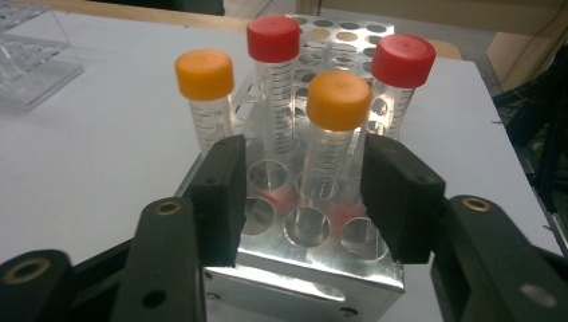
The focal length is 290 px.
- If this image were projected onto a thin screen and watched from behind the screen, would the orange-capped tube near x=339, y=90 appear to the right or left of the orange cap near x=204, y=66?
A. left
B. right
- A. left
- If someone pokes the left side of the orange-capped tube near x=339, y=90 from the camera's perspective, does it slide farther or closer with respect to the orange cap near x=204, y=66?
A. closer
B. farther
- B. farther
